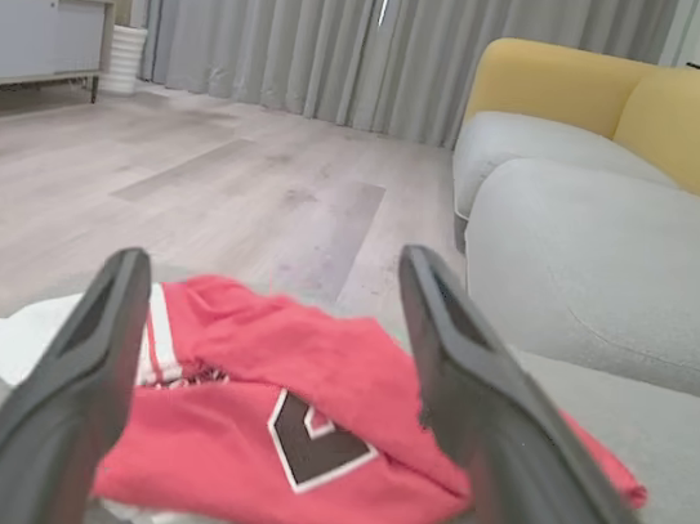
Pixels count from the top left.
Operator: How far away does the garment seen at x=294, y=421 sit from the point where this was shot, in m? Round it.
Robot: Approximately 0.29 m.
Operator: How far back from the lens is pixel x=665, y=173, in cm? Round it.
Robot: Somewhere near 209 cm.
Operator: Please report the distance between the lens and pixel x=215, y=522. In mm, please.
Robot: About 265 mm from the camera.
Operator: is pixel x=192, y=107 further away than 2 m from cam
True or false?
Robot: true
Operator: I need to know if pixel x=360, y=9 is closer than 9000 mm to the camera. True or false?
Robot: true
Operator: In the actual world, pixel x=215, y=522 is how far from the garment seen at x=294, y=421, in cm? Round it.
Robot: Estimated: 5 cm.
